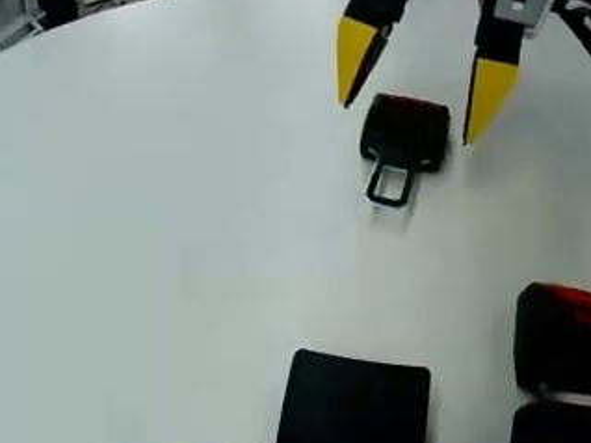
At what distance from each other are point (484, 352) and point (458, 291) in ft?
0.105

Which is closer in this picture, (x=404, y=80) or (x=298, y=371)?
(x=298, y=371)

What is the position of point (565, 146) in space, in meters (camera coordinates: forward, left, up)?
(0.231, -0.190, 0.061)

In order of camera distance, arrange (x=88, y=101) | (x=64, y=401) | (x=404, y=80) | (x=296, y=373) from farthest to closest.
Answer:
(x=88, y=101), (x=404, y=80), (x=64, y=401), (x=296, y=373)

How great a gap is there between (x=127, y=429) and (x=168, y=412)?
0.022 metres

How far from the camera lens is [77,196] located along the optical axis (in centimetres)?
24.4

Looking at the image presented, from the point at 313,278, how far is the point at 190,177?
0.349 ft

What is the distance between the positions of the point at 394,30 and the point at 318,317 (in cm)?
31.2

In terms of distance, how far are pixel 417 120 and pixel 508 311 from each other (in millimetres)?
118

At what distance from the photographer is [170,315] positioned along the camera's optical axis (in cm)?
17.9

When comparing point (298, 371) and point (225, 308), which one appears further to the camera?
point (225, 308)

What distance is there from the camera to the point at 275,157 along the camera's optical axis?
23.9 centimetres

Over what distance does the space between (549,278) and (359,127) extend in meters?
0.149

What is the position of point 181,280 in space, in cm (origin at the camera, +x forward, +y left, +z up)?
(19.0, 5.8, -2.8)

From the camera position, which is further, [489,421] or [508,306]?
[508,306]

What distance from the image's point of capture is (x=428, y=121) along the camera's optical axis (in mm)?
214

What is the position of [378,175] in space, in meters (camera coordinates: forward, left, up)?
(0.212, -0.045, 0.025)

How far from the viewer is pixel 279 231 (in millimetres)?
202

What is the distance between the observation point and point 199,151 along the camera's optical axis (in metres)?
0.252

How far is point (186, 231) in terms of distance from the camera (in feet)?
0.689

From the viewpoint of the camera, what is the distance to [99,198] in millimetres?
239

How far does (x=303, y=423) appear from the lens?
0.115 meters

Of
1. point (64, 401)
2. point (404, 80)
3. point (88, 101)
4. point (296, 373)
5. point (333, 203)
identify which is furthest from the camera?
point (88, 101)
